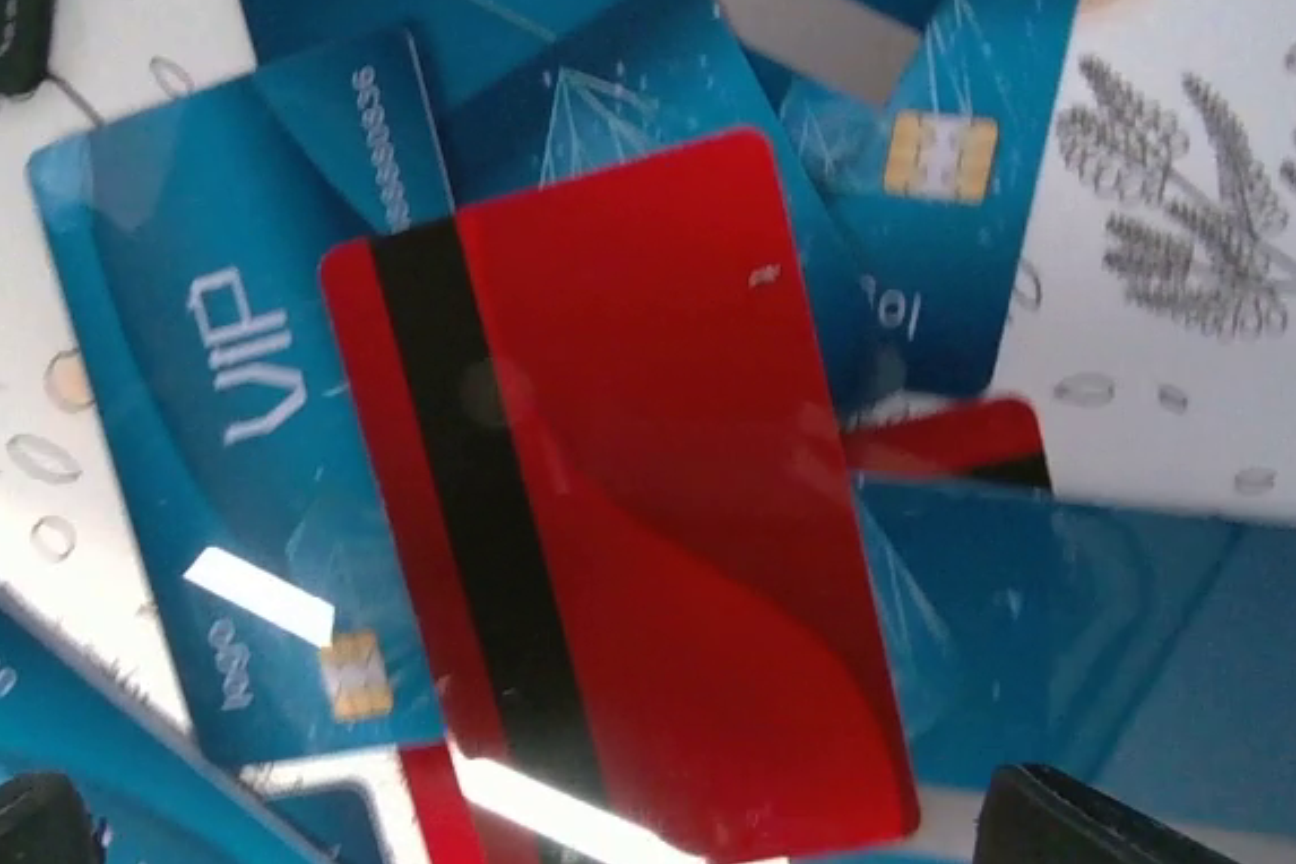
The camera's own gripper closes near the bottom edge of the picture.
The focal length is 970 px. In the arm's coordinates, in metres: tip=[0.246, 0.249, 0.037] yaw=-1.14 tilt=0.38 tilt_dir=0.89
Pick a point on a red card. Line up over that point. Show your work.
Red card: pixel (614, 494)
Going straight down, the gripper lands at: (582, 730)
Error right in the image ≈ 0.005 m
Error up in the image ≈ 0.030 m
Image right, in the arm's axes = (cos(yaw), sin(yaw)) = (cos(-1.14), sin(-1.14)) = (0.418, -0.909)
Image up, in the arm's axes = (-sin(yaw), cos(yaw)) = (0.909, 0.418)
Move = error right × image right + error up × image up = 0.005 × (0.418, -0.909) + 0.030 × (0.909, 0.418) = (0.029, 0.008) m
Goal = tip + move = (0.246, 0.249) + (0.029, 0.008) = (0.275, 0.257) m
Length of the move = √(0.029² + 0.008²) = 0.030 m
Lined up before the move (within 0.02 m)? 0.030 ≥ 0.02, so no
